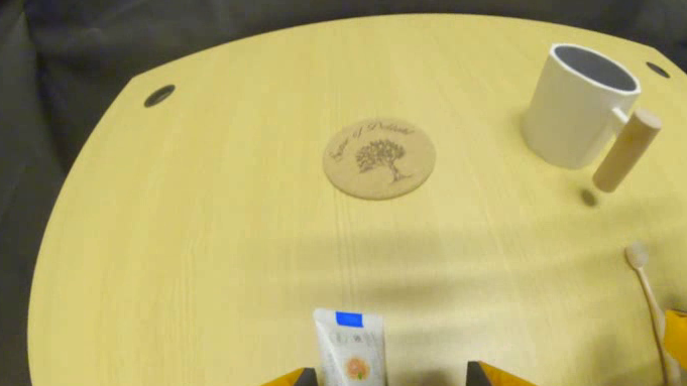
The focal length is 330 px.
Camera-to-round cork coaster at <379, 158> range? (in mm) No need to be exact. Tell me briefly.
266 mm or so.
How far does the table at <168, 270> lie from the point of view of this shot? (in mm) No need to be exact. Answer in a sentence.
Its depth is about 233 mm.
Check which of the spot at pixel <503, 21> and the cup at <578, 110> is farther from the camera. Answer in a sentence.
The more distant is the spot at pixel <503, 21>.
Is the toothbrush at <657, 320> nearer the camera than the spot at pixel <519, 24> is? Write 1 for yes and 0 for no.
1
